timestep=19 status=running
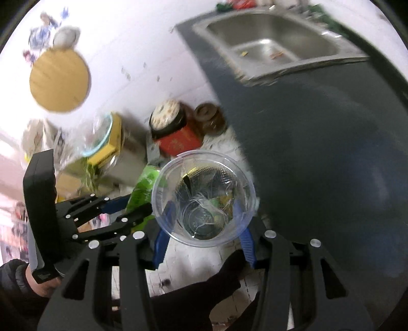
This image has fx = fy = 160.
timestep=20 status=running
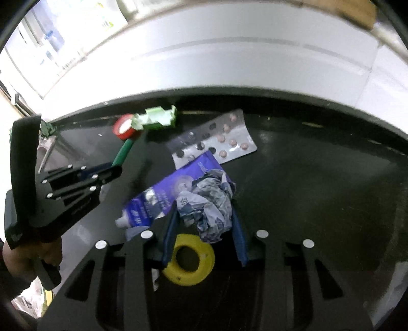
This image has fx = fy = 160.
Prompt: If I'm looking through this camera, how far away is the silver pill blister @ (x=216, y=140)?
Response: Estimated at 20.4 cm.

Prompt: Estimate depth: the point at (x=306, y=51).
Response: It's about 10.5 cm away.

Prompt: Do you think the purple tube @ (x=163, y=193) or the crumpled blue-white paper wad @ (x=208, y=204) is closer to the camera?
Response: It looks like the crumpled blue-white paper wad is nearer.

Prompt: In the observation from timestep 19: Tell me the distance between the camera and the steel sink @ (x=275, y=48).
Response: Close to 45.4 cm.

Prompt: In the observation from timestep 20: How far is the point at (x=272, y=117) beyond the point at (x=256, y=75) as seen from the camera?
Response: Depth difference is 3.6 cm.

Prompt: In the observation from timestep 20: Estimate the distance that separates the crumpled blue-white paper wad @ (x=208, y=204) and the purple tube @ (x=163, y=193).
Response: My estimate is 9.2 cm.

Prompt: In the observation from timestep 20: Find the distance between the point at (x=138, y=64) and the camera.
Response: Estimated at 18.3 cm.

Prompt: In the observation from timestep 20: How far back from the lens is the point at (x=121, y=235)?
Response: 18.4 cm from the camera.

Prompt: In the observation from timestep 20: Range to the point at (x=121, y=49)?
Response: The depth is 15.6 cm.

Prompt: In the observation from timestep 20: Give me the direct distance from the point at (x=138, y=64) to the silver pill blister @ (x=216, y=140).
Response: My estimate is 16.9 cm.

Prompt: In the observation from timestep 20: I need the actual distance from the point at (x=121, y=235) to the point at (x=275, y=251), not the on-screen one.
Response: Looks like 20.3 cm.

